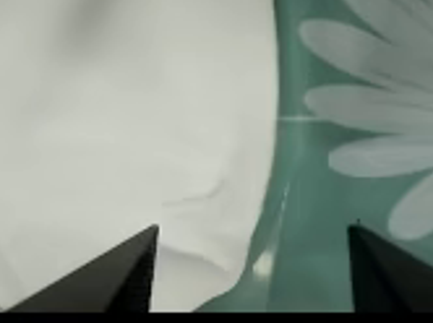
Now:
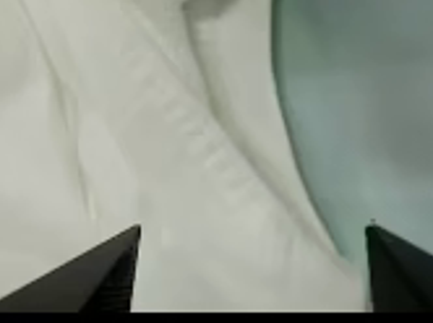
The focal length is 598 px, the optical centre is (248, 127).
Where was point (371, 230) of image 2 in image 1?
on the gripper
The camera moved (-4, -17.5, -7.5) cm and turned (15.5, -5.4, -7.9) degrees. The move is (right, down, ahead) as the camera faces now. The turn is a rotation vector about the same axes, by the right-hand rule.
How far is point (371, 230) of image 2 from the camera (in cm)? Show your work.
Match in image 1: it moves with the camera, so can't triangulate
Depth by eye ≈ 19.2 cm
